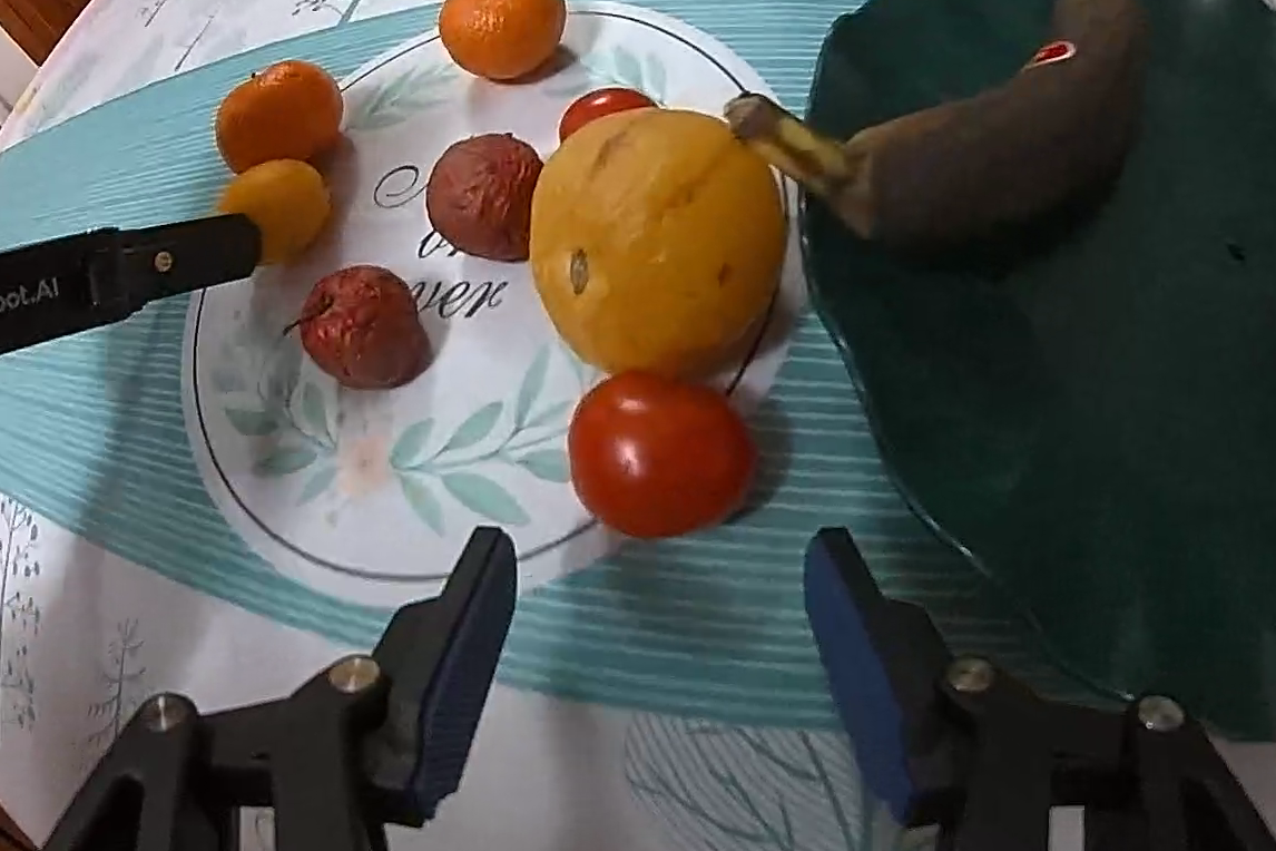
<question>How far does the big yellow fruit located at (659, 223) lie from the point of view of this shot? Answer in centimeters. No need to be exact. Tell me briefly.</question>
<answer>Looks like 12 centimeters.</answer>
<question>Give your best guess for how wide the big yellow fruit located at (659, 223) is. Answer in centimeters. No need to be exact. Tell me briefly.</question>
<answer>About 5 centimeters across.</answer>
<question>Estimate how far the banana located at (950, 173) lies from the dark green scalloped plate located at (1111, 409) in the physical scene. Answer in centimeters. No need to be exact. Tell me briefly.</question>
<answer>Just about 6 centimeters.</answer>
